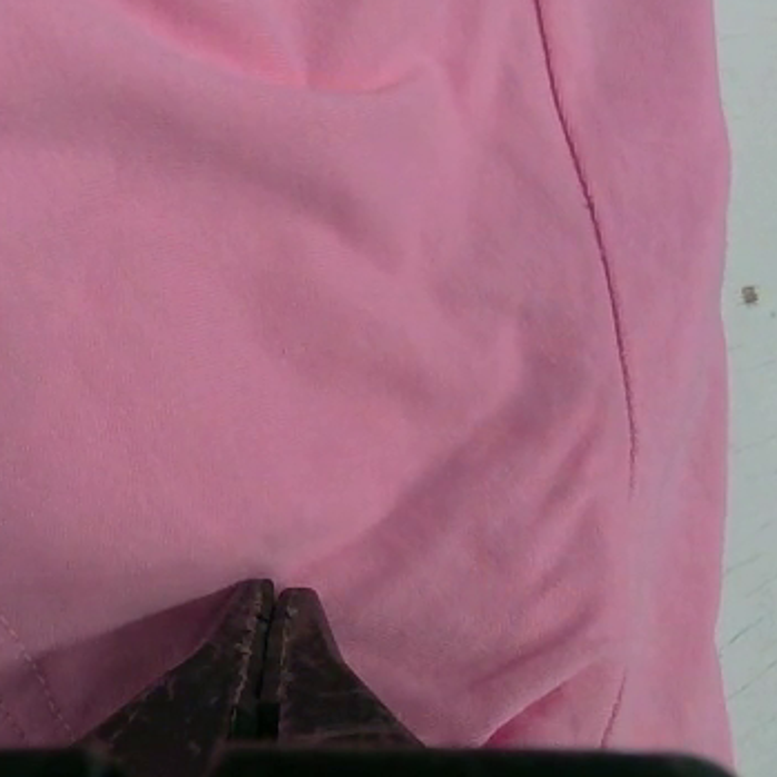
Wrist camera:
> In the photo, does the pink cloth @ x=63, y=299 appear to the left of the hand? Yes or no?
Yes
> Along the gripper's pointing direction, how far is the fingertip plane from the pink cloth? Measure in mm. Digits only.
30
